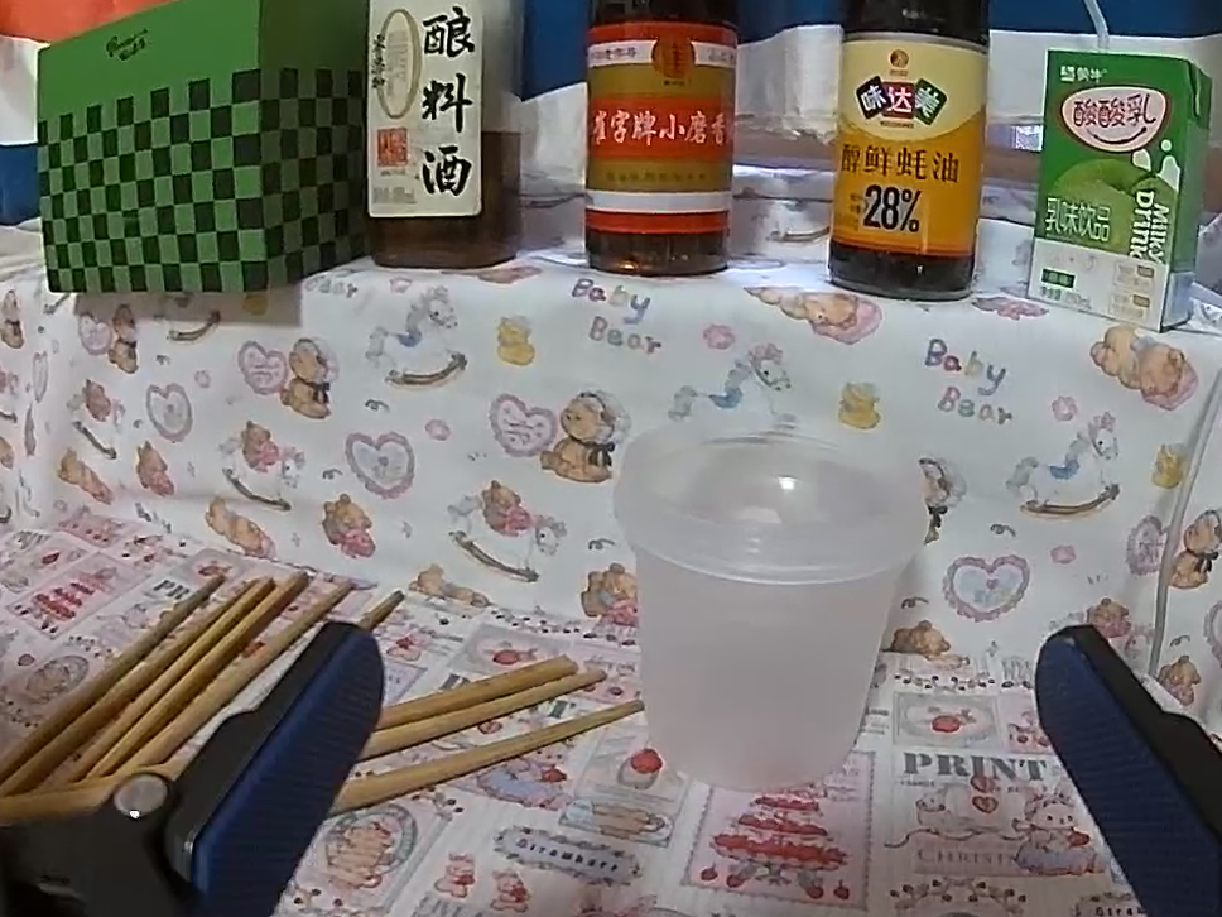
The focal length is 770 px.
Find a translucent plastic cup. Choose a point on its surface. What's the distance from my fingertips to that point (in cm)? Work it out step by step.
Where the fingertips would meet: at (718, 617), depth ≈ 12.9 cm
Translucent plastic cup: at (769, 546), depth ≈ 19.6 cm
Forward = object depth − fingertip depth = 19.6 − 12.9 = 6.7 cm
Right of the fingertips ≈ 1.4 cm
Down from the fingertips ≈ 0.0 cm
Distance = √(forward² + right² + down²) = √(6.7² + 1.4² + 0.0²) = 6.8 cm
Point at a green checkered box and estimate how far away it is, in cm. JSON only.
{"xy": [201, 130], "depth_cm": 25.3}
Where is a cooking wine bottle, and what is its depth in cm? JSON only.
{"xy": [664, 4], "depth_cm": 27.1}
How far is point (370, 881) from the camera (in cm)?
17.5
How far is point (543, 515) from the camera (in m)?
0.311
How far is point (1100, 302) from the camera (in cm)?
27.6
